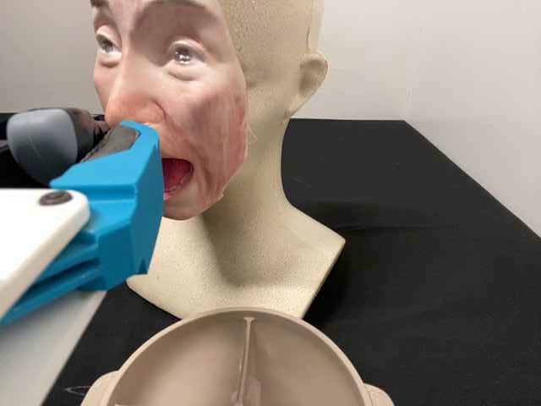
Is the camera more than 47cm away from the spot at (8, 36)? Yep
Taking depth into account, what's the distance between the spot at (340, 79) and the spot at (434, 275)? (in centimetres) About 74.3cm, straight-line.
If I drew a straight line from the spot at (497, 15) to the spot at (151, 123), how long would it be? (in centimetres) It comes to 69.6cm.
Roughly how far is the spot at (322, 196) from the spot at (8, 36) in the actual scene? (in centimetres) Just about 96.4cm.
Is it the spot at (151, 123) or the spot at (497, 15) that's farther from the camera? Looks like the spot at (497, 15).
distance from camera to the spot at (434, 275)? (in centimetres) Close to 44.6cm.
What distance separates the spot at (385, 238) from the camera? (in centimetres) The spot at (385, 238) sits about 51.5cm away.
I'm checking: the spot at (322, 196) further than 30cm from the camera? Yep
